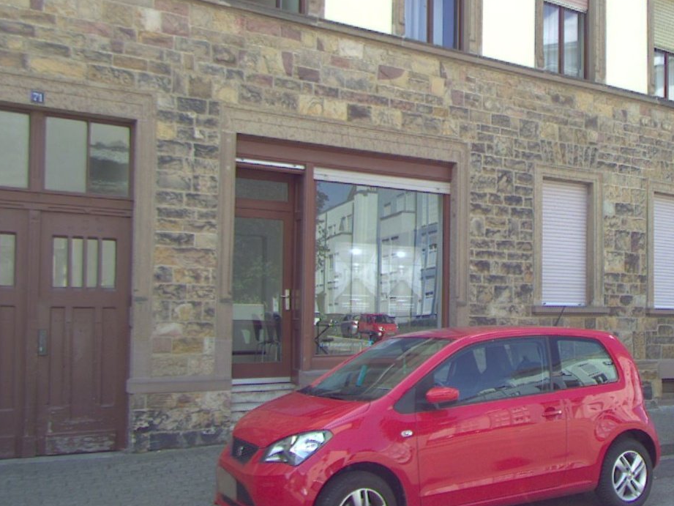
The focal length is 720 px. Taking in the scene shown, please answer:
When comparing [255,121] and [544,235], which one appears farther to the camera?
[544,235]

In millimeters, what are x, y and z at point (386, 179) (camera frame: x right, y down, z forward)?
(655, -918, 9420)

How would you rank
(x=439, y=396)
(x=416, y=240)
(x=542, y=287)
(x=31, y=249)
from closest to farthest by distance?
(x=439, y=396), (x=31, y=249), (x=542, y=287), (x=416, y=240)

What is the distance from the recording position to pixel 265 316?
11183 millimetres

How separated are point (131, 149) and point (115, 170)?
150cm

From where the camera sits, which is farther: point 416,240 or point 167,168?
point 416,240

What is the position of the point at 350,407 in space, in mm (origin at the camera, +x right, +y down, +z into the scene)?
(90, 961, 4641)

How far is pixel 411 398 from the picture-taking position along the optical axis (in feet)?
15.7

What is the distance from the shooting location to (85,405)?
7.91 metres

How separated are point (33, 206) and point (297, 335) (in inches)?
122

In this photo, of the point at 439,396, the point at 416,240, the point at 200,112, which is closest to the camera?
the point at 439,396

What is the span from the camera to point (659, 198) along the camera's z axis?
453 inches

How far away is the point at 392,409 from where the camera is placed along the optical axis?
4.83 metres

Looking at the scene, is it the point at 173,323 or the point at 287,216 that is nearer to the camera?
the point at 173,323

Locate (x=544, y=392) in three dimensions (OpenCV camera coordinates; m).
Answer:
(1.55, 1.00, 5.19)

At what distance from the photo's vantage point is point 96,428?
7.88 meters

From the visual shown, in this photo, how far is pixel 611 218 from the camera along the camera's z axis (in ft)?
35.3

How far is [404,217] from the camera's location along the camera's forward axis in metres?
12.1

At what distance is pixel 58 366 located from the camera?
7.81 m

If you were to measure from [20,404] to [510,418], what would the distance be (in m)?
5.12

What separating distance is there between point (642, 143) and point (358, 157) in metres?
4.99

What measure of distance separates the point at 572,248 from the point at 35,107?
727 cm

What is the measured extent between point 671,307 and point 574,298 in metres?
1.91
